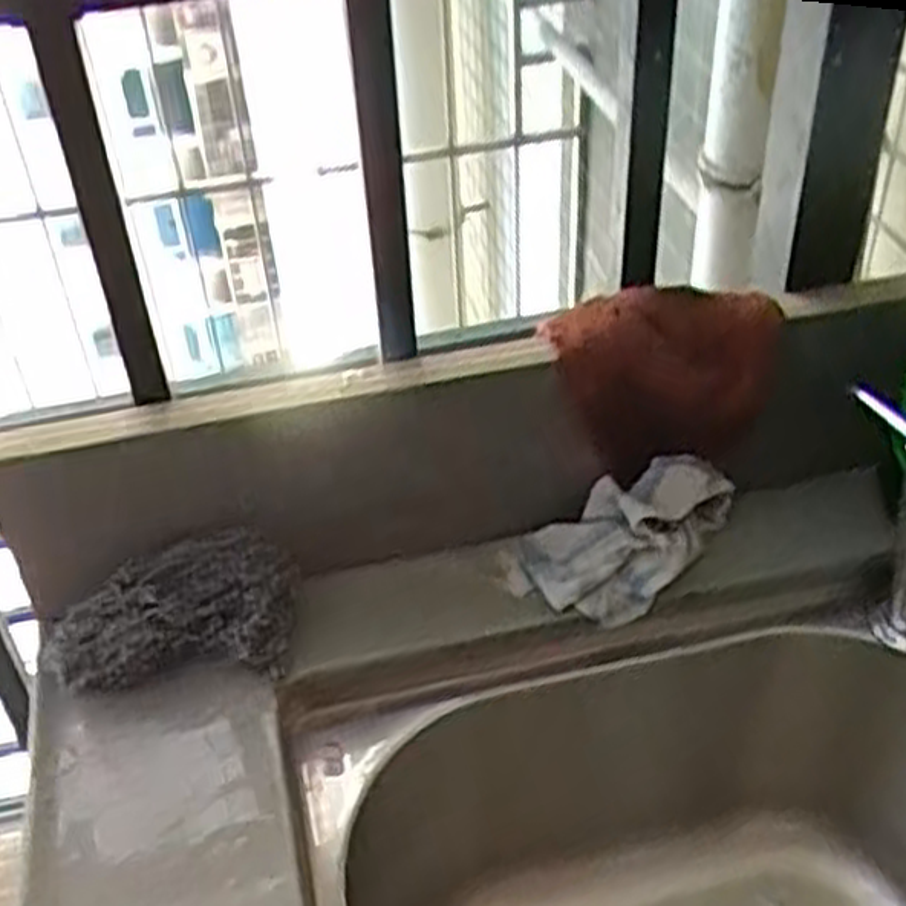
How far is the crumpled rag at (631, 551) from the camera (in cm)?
58.2
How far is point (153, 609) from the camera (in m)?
0.53
